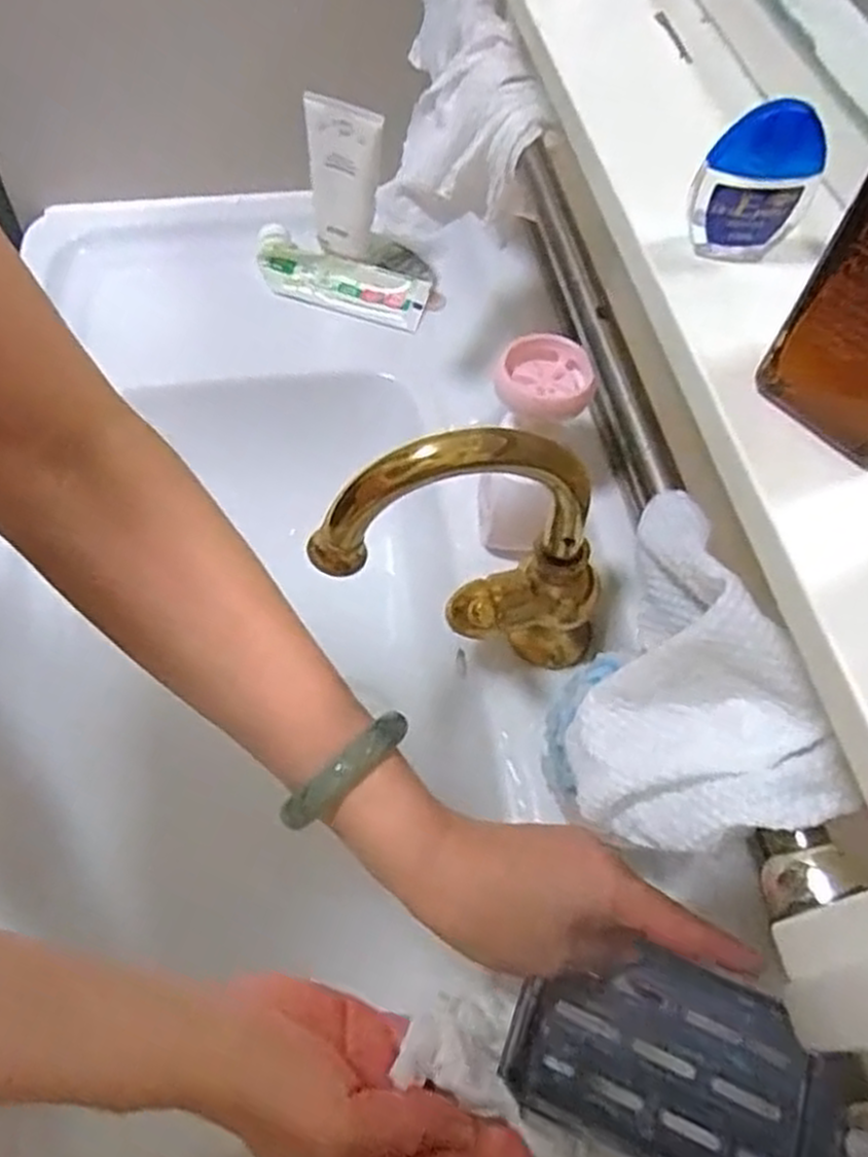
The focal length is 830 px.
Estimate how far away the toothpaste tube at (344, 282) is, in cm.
80.6
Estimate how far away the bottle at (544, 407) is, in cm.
59.5
